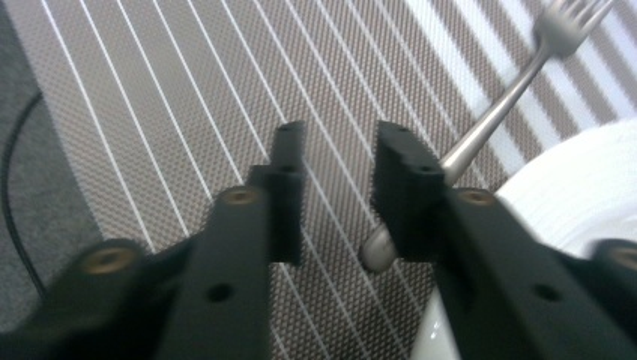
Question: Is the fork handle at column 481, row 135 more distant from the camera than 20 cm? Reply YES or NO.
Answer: NO

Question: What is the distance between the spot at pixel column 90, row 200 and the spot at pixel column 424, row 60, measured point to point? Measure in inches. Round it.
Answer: roughly 6 in

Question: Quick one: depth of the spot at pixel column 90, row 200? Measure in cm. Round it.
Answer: Roughly 11 cm from the viewpoint.

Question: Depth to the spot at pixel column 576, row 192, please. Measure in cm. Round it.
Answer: About 10 cm from the camera.

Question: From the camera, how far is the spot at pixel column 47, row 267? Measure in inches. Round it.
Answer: Around 27 in.

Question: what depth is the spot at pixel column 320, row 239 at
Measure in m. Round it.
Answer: The spot at pixel column 320, row 239 sits about 0.12 m away.

